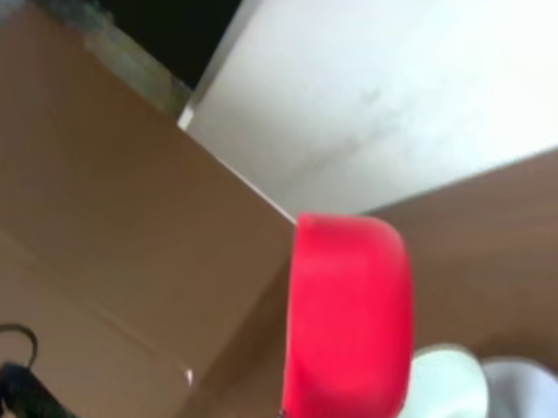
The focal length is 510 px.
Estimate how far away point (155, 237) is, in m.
1.07
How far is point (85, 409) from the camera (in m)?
0.99
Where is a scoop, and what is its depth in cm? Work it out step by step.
Location: (349, 287)
Opposite edges: (289, 322), (411, 330)
Size in the image = sqrt((411 - 289)^2 + (330 - 322)^2) = 122 px
Real size: about 2.5 cm
Depth = focal length * real size / size in the image = 510 * 2.5 / 122 = 10.5 cm
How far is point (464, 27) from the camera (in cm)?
51.9
